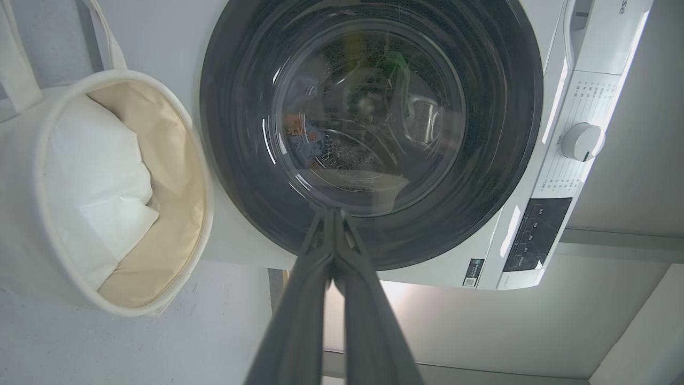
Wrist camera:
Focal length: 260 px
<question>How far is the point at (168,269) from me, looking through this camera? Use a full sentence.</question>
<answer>As far as I can tell, the point at (168,269) is 397 millimeters from the camera.</answer>
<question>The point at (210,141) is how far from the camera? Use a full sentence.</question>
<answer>The depth of the point at (210,141) is 398 millimeters.</answer>
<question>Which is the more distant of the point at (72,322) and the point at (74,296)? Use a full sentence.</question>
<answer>Of the point at (72,322) and the point at (74,296), the camera is farther from the point at (72,322).</answer>
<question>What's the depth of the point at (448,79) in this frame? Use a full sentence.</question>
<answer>The photo places the point at (448,79) at a depth of 373 millimeters.</answer>
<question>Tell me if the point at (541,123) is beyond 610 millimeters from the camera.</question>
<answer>no</answer>
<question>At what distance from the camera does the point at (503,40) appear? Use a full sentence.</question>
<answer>As far as I can tell, the point at (503,40) is 311 millimeters from the camera.</answer>
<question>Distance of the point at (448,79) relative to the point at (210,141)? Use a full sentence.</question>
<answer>From the point at (210,141) to the point at (448,79) it is 366 millimeters.</answer>
